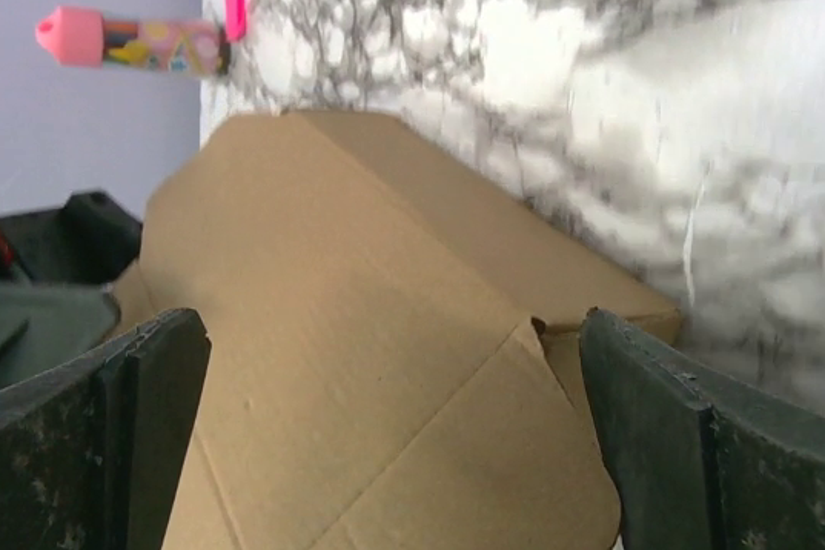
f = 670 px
How far are the gripper fingertips from the box at (394, 478)? Use mm.

approximately 36 mm

